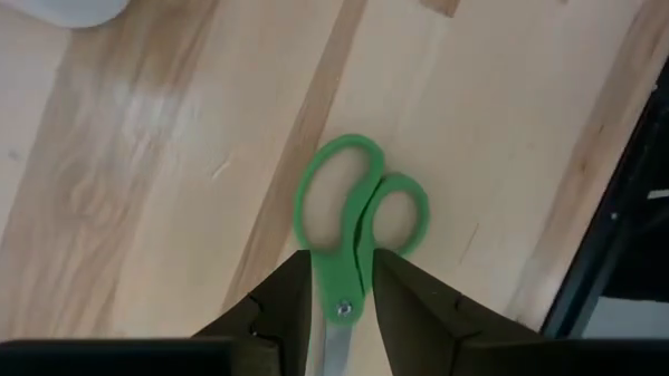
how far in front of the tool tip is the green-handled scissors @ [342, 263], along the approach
About 41 millimeters.
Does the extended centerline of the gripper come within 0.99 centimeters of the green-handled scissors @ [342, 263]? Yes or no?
No.
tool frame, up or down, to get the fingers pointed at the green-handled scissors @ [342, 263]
Down.
